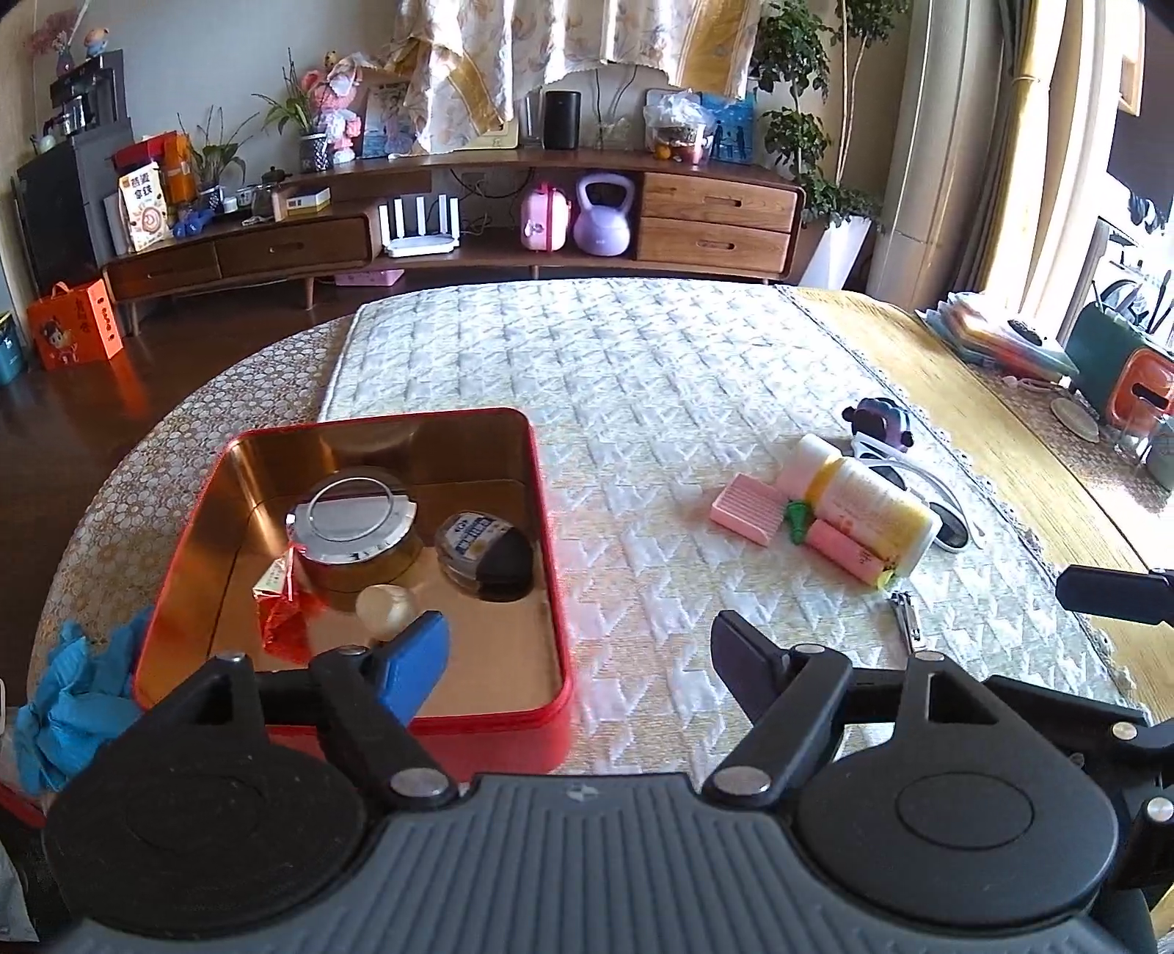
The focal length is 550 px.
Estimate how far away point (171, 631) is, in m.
0.192
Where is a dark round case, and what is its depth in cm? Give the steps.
Pixel: (485, 551)
Opposite edges: (485, 513), (485, 599)
Apparent size = 599 - 513 = 86 px
True size ≈ 4.6 cm
Distance = focal length * true size / apparent size = 550 * 4.6 / 86 = 29.4 cm
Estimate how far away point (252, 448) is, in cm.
28.0
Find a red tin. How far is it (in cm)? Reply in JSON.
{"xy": [177, 558], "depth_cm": 20.7}
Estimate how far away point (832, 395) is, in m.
0.453
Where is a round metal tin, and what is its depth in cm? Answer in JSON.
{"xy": [360, 514], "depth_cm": 27.7}
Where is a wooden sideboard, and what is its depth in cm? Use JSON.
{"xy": [502, 255], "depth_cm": 160.1}
